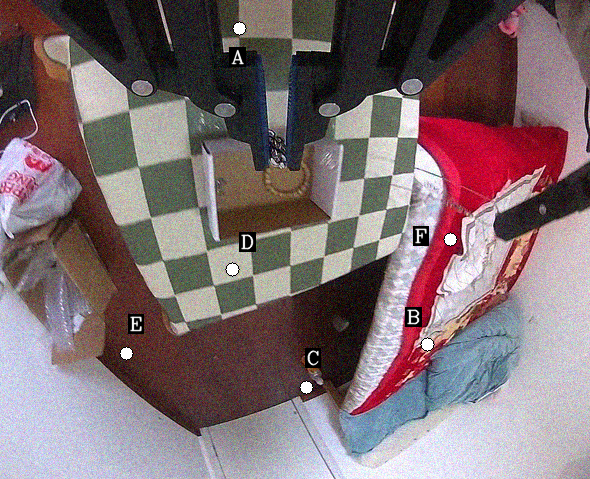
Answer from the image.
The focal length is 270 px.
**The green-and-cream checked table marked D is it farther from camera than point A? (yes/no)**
Yes.

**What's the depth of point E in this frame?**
~102 centimeters.

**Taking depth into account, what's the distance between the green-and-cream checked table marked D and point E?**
~102 centimeters.

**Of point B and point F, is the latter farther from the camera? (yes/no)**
No.

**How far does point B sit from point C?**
~119 centimeters.

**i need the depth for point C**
~201 centimeters.

